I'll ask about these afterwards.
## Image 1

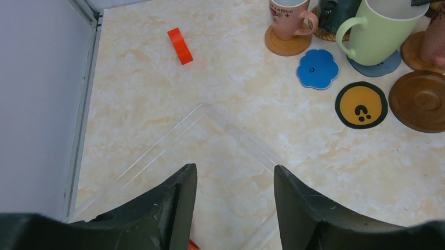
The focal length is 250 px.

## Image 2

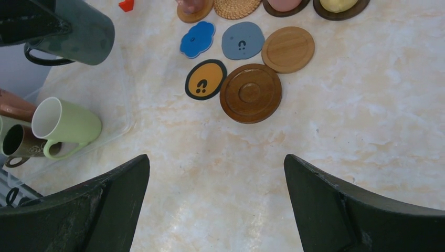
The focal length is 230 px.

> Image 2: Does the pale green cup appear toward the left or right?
left
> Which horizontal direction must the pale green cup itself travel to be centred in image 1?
left
